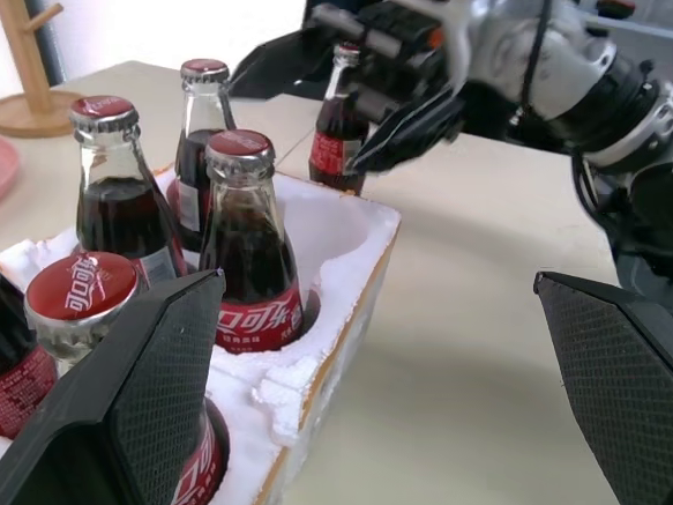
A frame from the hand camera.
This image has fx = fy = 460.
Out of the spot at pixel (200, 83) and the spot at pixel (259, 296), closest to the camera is the spot at pixel (259, 296).
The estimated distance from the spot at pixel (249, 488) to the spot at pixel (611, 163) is twenty-nine centimetres.
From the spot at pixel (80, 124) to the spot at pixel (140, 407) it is eighteen centimetres.
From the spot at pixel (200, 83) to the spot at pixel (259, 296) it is thirteen centimetres.
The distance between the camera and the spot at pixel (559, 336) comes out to nine centimetres.
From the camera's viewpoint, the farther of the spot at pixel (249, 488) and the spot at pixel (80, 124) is the spot at pixel (80, 124).
